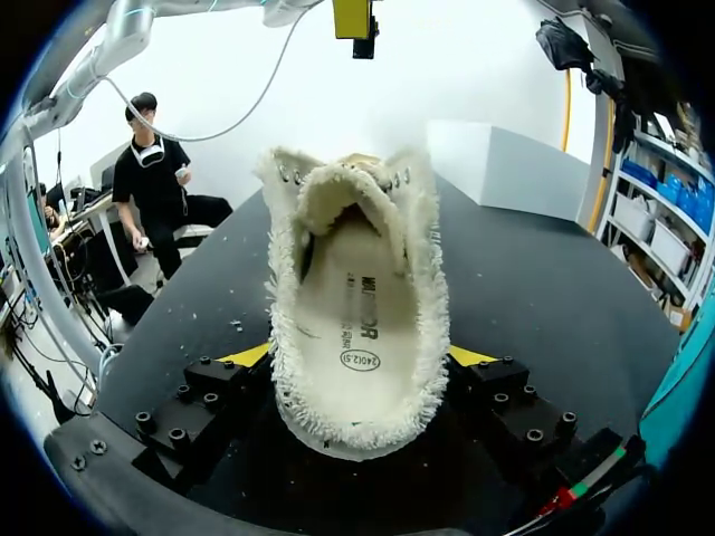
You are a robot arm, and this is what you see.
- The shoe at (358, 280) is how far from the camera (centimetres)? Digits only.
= 14
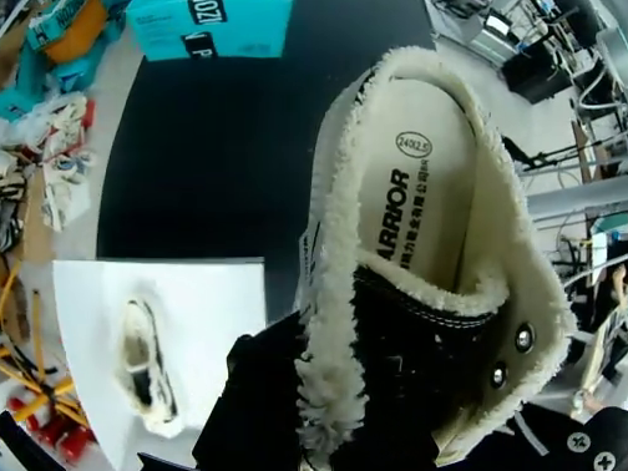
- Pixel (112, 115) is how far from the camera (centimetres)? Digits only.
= 37
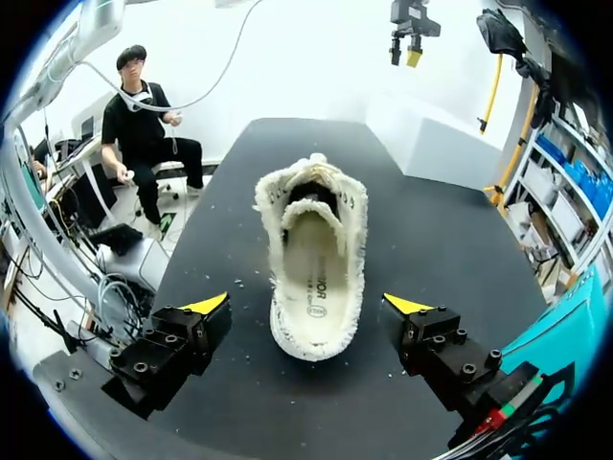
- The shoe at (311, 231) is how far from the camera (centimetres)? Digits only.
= 22
